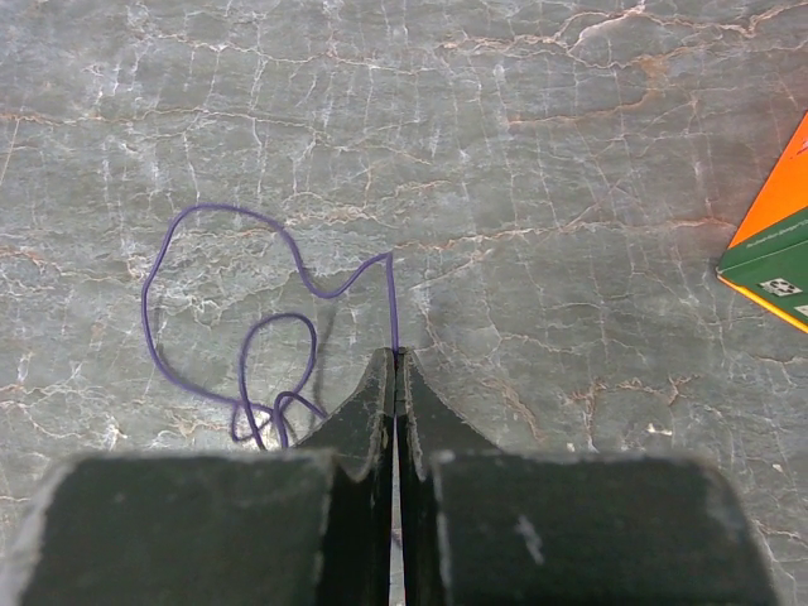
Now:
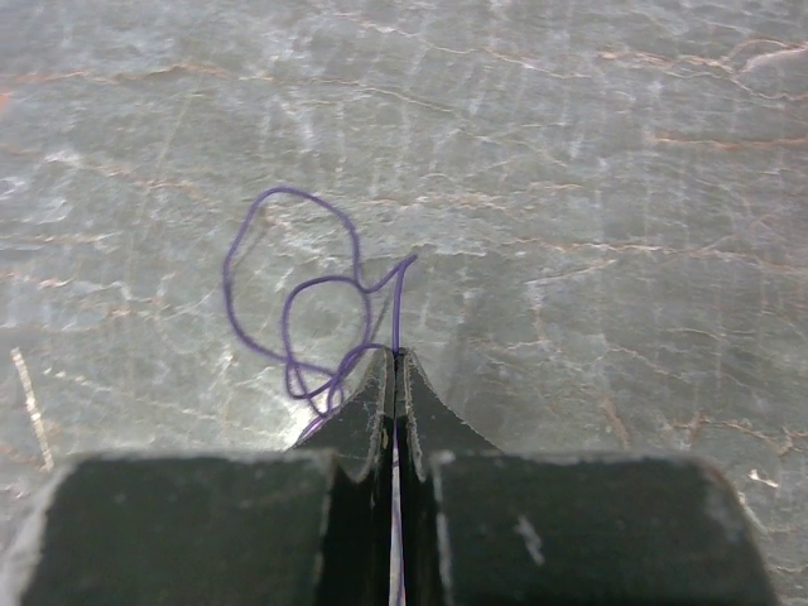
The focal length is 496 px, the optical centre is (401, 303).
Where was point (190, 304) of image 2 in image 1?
[58, 383]
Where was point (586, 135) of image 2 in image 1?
[442, 129]
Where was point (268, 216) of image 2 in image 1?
[130, 269]
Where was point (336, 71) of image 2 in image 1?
[172, 99]
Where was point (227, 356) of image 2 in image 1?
[114, 430]
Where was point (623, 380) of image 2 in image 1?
[520, 366]
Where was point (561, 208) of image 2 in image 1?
[431, 207]
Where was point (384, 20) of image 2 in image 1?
[214, 37]
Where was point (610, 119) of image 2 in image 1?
[462, 109]
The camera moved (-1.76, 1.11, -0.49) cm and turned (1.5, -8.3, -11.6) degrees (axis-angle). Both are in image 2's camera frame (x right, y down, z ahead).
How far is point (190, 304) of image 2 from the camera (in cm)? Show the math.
Match in image 1: (58, 383)
Lens distortion: small
Corrected for the turn = (58, 383) rotated by (-1.5, 8.3, 11.6) degrees = (145, 331)
Shift in x = 145 - 190 = -45 px
Pixels from centre = 145 - 401 = -256 px
Depth = (focal length × move right - pixels from centre × move ahead) / shift = (496 × (-1.76) - (-256) × (-0.49)) / (-45) = (-872.96 - 125.44) / (-45) = -998.4 / (-45) = 22.2 cm
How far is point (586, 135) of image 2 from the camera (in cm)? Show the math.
Match in image 1: (442, 129)
Lens distortion: small
Corrected for the turn = (442, 129) rotated by (-1.5, 8.3, 11.6) degrees = (549, 158)
Shift in x = 549 - 586 = -37 px
Pixels from centre = 549 - 401 = 148 px
Depth = (focal length × move right - pixels from centre × move ahead) / shift = (496 × (-1.76) - 148 × (-0.49)) / (-37) = (-872.96 - (-72.52)) / (-37) = -800.44 / (-37) = 21.6 cm
